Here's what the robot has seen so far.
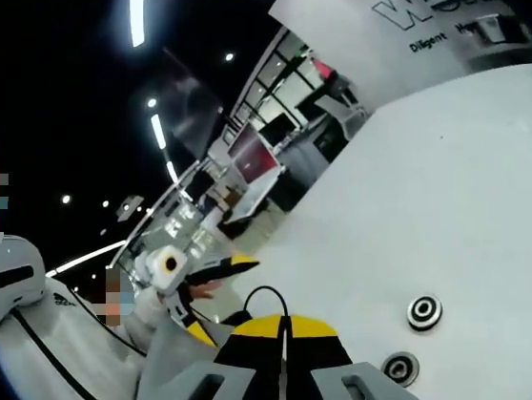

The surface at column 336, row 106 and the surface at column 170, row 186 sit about 4.7 metres from each other.
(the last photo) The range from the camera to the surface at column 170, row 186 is 5.1 metres.
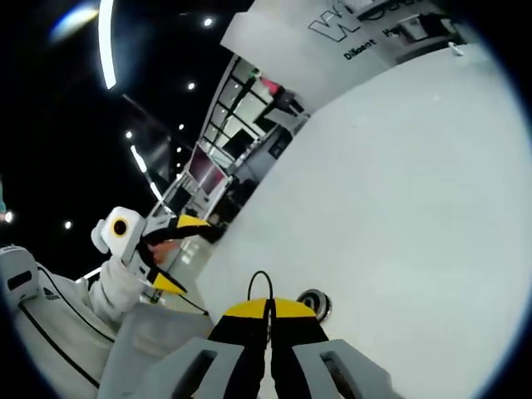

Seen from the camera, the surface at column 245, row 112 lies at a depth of 3.5 metres.
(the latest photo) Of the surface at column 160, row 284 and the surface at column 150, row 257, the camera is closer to the surface at column 160, row 284.
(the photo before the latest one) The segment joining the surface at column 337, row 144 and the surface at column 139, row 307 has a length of 2.3 metres.
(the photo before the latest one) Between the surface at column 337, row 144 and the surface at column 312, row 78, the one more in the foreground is the surface at column 337, row 144.
